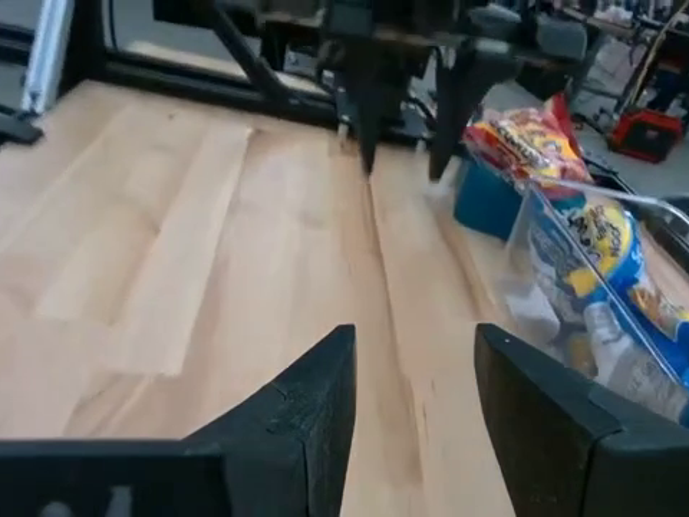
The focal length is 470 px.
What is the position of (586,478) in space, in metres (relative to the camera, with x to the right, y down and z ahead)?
(0.032, 0.029, 0.059)

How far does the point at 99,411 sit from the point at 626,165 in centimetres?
393.3

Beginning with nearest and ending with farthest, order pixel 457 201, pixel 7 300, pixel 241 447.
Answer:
pixel 241 447
pixel 7 300
pixel 457 201

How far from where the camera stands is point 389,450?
0.872ft

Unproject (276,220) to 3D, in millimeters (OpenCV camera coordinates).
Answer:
(-60, -34, 425)

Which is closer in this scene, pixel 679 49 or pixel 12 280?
pixel 12 280

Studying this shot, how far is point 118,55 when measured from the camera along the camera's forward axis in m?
0.593

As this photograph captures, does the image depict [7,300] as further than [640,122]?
No

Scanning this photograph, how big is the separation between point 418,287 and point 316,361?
12.33 inches

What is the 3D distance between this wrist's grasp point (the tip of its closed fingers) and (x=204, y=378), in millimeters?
204

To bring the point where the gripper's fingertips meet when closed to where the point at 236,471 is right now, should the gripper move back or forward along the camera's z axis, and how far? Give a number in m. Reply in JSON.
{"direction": "back", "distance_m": 0.070}

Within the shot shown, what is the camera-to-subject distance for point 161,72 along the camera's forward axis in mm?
600

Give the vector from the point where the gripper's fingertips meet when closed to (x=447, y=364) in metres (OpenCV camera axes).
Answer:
(0.056, 0.056, 0.221)

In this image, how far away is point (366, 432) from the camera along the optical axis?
0.890ft

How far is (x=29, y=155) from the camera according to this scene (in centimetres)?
41.8

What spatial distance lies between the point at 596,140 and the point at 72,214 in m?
4.250

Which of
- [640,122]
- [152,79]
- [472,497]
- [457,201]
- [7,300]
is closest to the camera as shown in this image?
[472,497]

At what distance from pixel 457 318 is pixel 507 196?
0.154m

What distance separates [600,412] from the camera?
62 mm

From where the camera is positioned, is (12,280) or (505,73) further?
(12,280)

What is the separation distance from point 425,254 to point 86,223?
0.918 feet

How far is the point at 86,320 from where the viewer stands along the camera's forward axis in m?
0.294

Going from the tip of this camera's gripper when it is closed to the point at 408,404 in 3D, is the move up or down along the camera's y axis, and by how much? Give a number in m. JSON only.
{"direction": "down", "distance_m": 0.074}

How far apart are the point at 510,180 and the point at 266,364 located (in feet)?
0.942

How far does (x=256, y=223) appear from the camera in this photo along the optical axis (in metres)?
0.414

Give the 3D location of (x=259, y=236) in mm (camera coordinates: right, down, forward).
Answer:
(-71, -19, 399)

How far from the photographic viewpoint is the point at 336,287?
36.8cm
